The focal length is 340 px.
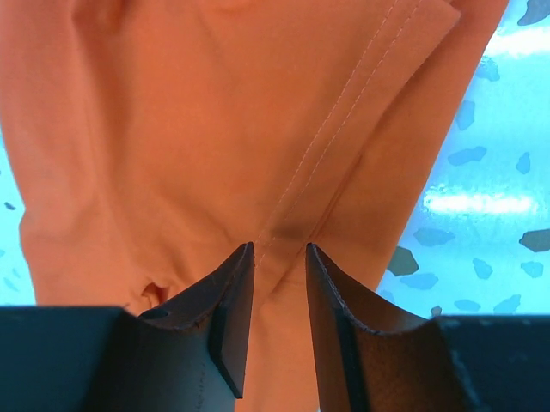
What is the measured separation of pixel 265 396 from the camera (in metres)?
0.213

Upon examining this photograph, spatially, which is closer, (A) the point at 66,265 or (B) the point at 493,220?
(B) the point at 493,220

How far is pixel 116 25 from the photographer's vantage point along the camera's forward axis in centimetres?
14.4

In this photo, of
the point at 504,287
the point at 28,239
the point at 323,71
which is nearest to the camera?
the point at 323,71

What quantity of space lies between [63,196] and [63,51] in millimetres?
74

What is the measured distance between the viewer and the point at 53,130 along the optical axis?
0.170 m

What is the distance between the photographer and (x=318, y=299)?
0.332ft

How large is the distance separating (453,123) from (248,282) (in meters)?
0.103

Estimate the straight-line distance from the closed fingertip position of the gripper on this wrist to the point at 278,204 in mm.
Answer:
24

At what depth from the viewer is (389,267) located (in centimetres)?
16.8

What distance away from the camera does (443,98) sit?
0.132 m

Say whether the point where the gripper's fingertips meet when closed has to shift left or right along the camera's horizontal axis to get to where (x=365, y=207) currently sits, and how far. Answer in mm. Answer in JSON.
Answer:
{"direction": "right", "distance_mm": 39}

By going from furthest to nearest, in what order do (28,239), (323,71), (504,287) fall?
(28,239) → (504,287) → (323,71)

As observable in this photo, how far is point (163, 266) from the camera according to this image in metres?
0.180

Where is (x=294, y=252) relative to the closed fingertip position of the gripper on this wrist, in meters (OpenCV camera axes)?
(0.008, 0.003, 0.020)

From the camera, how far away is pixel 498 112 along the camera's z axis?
0.425 ft

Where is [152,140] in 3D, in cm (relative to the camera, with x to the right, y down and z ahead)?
(-6.2, -3.4, 16.3)

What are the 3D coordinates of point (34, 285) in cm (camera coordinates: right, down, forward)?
(-16.2, 4.9, 21.9)

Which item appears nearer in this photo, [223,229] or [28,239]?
[223,229]

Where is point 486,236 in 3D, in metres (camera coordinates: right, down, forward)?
(0.091, 0.011, 0.149)

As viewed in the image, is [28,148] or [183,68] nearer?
[183,68]

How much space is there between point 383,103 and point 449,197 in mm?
51

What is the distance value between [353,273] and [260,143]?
0.253ft

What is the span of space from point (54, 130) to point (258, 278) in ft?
0.421

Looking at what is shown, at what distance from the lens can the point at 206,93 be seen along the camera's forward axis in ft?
0.496

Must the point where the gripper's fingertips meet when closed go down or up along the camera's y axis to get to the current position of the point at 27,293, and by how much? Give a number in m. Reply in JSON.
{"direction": "down", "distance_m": 0.044}

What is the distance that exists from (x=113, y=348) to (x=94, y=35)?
15.6 cm
